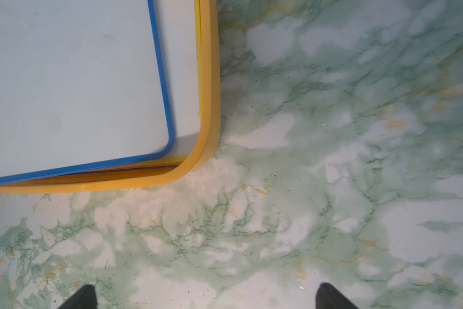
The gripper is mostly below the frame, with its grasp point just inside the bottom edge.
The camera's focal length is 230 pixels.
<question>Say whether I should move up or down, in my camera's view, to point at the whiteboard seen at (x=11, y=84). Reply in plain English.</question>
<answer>It has to go up to point at the whiteboard seen at (x=11, y=84).</answer>
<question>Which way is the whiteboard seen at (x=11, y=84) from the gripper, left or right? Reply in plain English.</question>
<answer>Easy: left.</answer>
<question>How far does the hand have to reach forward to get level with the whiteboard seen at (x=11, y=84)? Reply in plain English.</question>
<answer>0.131 m or so.</answer>
